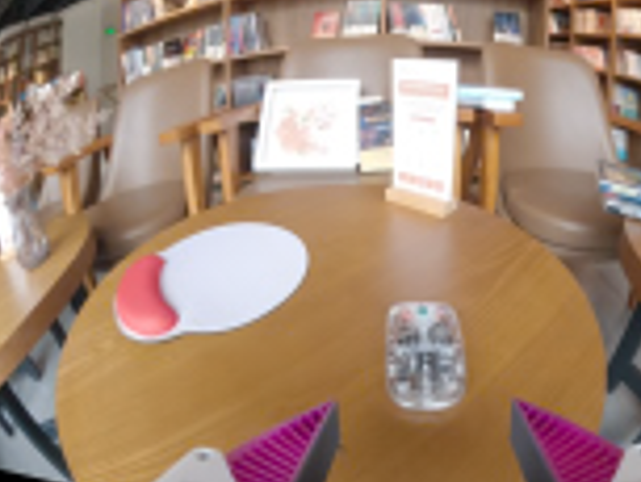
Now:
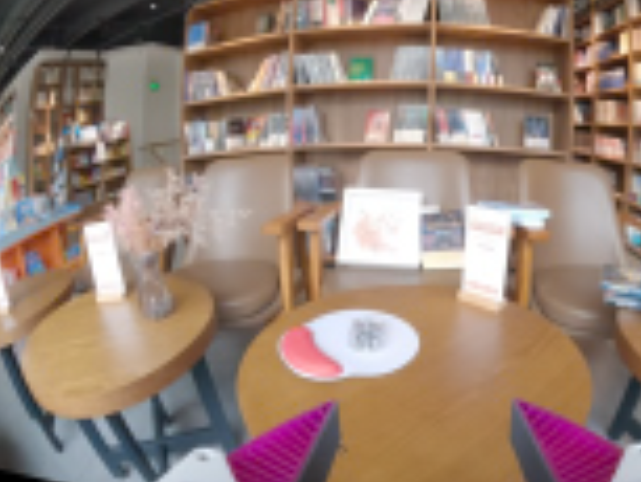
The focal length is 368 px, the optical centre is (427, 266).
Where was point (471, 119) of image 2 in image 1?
[430, 12]
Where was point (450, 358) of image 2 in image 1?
[352, 295]
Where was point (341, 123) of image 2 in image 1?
[285, 28]
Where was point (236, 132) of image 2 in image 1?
[173, 52]
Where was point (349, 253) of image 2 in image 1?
[271, 159]
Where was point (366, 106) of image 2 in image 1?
[313, 8]
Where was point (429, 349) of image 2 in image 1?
[319, 282]
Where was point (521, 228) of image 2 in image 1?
[483, 110]
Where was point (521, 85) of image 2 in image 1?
out of view
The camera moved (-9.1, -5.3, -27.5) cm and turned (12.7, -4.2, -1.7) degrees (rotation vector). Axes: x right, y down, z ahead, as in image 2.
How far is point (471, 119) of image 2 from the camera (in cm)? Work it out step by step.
Same point in image 1: (430, 12)
Lens distortion: too large to triangulate
Estimated depth: about 213.7 cm
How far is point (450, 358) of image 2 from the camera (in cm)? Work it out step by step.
Same point in image 1: (352, 295)
Lens distortion: small
Without the rotation = (352, 295) rotated by (-12.7, 4.2, 1.7) degrees = (375, 377)
Shift in x = 375 - 450 = -75 px
Pixels from centre = 375 - 427 = -52 px
Depth = (focal length * move right - pixels from centre * move ahead) / shift = (368 * (-9.1) - (-52) * (-27.5)) / (-75) = (-3348.8 - 1430) / (-75) = -4778.8 / (-75) = 63.7 cm
